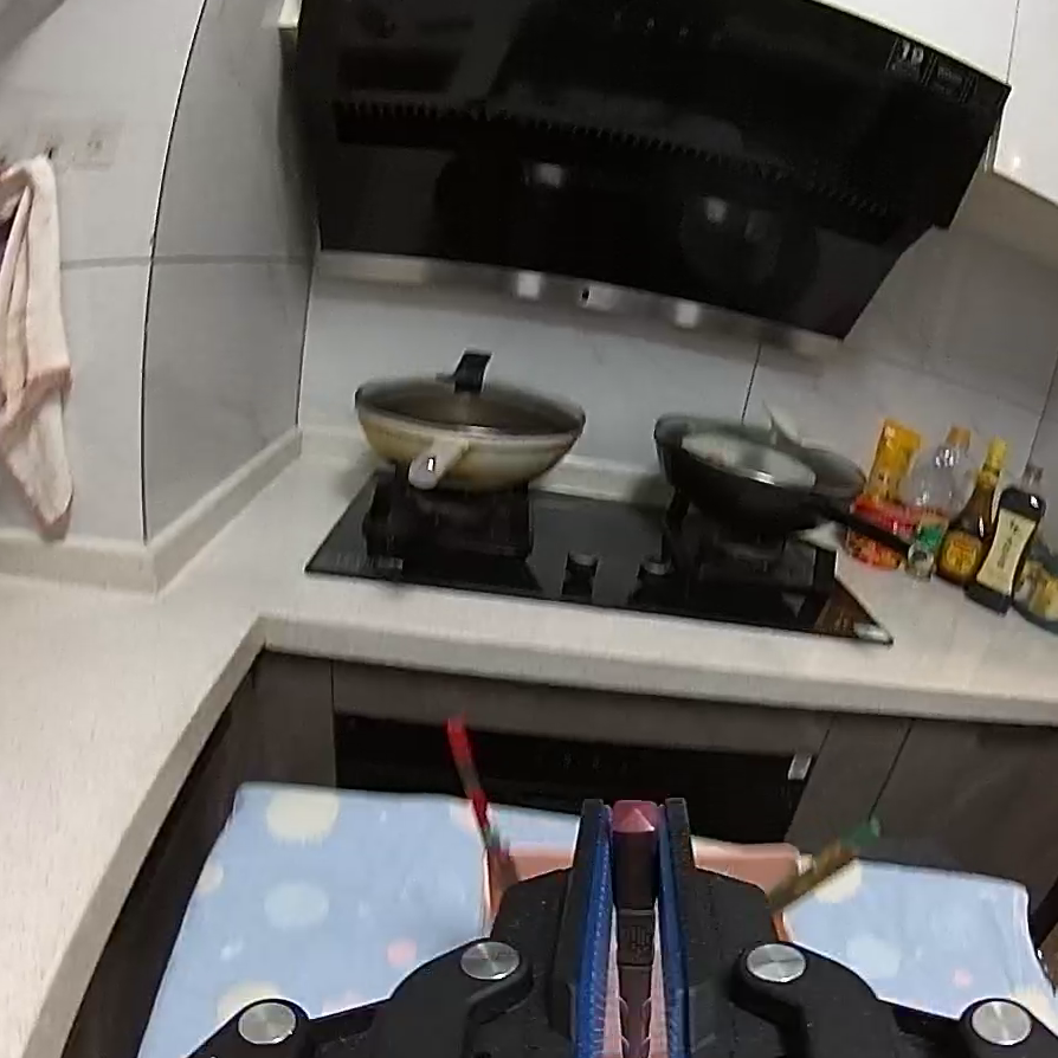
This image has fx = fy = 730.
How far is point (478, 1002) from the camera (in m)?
0.070
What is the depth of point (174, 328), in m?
0.615
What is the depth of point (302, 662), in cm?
73.7
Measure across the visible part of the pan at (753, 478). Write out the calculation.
True span ≈ 13.8 cm
Edges: (770, 534), (792, 440)
Span in the image = √((792 - 770)² + (534 - 440)²) = 97 px
